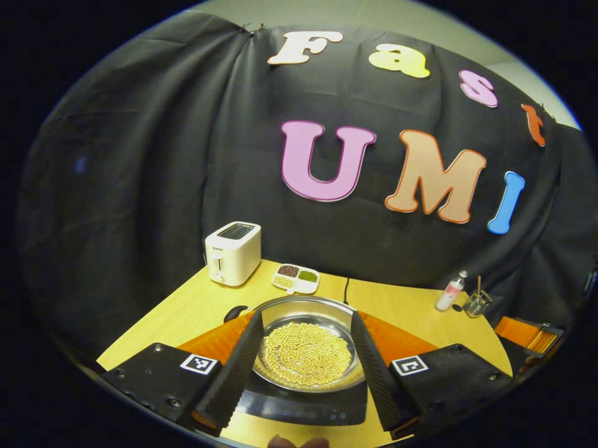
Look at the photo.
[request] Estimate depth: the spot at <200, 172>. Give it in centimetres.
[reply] Roughly 67.0 centimetres from the viewpoint.
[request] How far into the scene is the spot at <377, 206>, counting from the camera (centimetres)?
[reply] It's about 60.3 centimetres away.
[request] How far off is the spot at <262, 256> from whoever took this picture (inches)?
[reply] The depth is 29.7 inches.
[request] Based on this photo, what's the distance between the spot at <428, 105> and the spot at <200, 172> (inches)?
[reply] Somewhere around 33.9 inches.
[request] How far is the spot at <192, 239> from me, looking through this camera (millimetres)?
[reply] Maybe 738 millimetres.
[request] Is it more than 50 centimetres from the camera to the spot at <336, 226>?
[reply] Yes.
